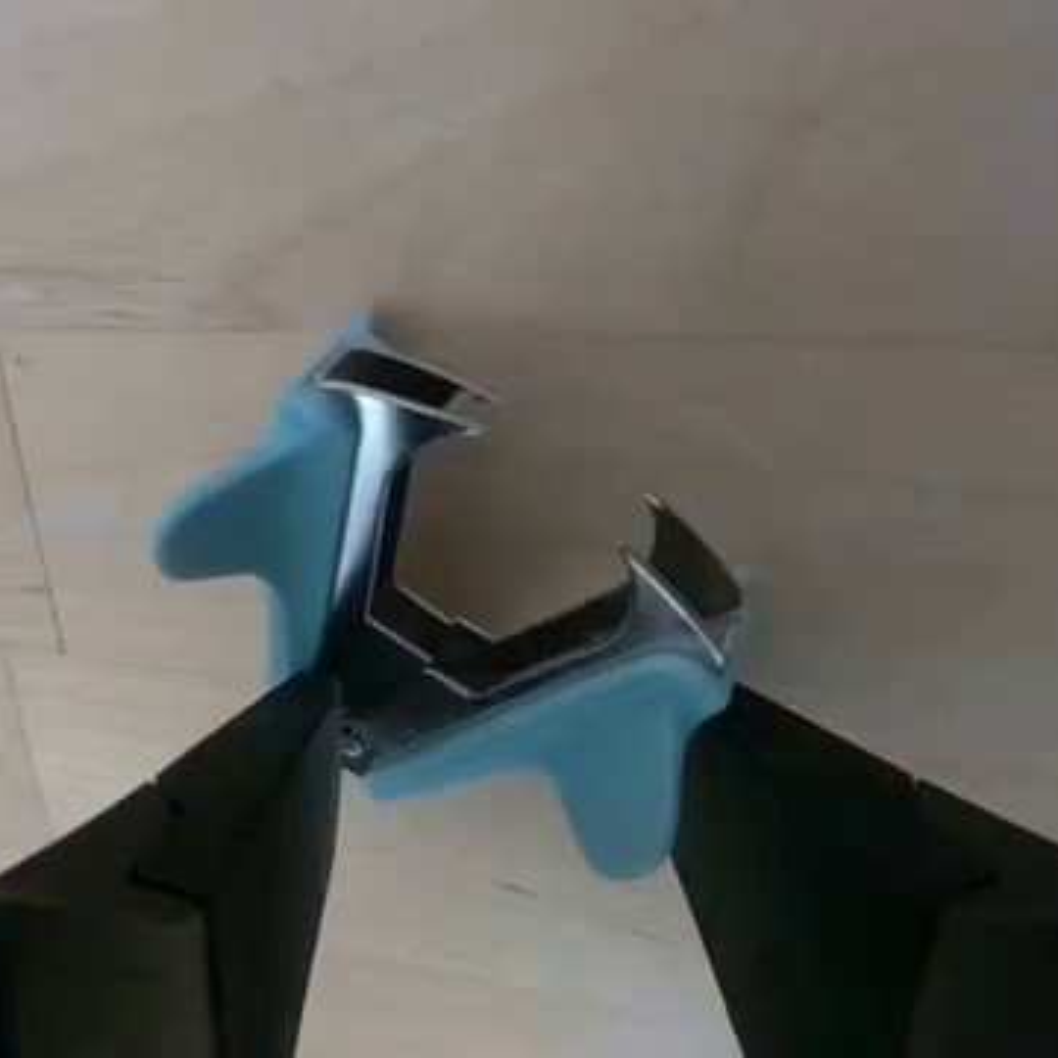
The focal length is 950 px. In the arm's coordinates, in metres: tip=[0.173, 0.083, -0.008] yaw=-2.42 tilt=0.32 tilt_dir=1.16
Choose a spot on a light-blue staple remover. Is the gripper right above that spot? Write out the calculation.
Light-blue staple remover: at (456, 630)
Where the gripper would land: (490, 696)
Error right in the picture ≈ -0.003 m
Error up in the picture ≈ 0.010 m
Picture right, in the arm's axes = (cos(yaw), sin(yaw)) = (cos(-2.42), sin(-2.42)) = (-0.751, -0.661)
Picture up, in the arm's axes = (-sin(yaw), cos(yaw)) = (0.661, -0.751)
Move = error right * picture right + error up * picture up = -0.003 * (-0.751, -0.661) + 0.010 * (0.661, -0.751) = (0.009, -0.006) m
Target = tip + move = (0.173, 0.083) + (0.009, -0.006) = (0.182, 0.077) m
Distance to move = sqrt(0.009^2 + (-0.006)^2) = 0.011 m
Lined up (within 0.02 m)? 0.011 < 0.02, so yes
